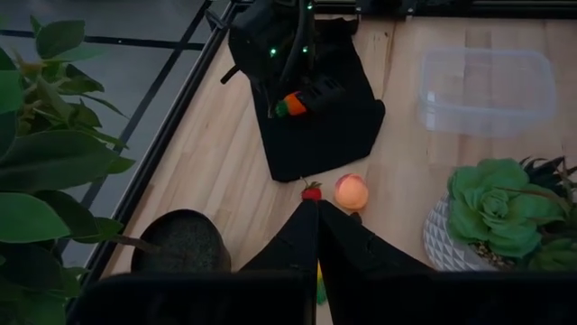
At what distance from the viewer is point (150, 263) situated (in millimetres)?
384

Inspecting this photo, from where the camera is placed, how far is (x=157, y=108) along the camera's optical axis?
72.63 inches

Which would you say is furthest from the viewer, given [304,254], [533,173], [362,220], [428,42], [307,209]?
[428,42]

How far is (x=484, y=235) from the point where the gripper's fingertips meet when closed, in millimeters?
247

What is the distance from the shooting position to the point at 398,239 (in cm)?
42.4

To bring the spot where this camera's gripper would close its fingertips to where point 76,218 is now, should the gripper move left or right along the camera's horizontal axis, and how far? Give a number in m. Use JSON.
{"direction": "left", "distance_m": 0.114}

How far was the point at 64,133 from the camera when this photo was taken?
125mm

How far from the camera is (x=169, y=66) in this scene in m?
2.02

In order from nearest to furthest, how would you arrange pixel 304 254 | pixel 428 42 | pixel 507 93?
pixel 304 254 → pixel 507 93 → pixel 428 42

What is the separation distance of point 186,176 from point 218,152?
0.243 ft

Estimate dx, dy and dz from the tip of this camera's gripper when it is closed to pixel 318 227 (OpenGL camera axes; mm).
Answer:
(-2, 1, 26)

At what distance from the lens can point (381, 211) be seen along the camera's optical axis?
1.467 feet

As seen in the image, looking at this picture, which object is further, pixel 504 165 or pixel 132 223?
pixel 132 223

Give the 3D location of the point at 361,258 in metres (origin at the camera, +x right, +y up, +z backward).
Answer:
(0.015, -0.020, -0.063)

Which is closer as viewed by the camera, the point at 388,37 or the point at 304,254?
the point at 304,254

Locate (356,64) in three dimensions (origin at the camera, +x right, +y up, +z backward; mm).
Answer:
(133, 202, -585)

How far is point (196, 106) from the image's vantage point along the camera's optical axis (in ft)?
2.02

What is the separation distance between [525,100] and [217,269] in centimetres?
55.8

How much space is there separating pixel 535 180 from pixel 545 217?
36 mm

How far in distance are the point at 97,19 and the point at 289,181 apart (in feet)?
9.36

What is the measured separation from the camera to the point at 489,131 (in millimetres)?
456

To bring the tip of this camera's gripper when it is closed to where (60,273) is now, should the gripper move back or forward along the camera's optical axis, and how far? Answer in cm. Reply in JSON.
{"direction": "forward", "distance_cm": 3.2}

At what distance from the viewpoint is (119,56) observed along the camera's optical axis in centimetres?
216.2

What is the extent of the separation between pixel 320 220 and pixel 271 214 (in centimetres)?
39.6

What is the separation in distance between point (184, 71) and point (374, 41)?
1659 millimetres

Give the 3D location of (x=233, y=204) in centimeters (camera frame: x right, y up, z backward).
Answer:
(-9.7, -6.7, -49.6)

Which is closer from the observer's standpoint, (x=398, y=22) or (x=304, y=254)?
(x=304, y=254)
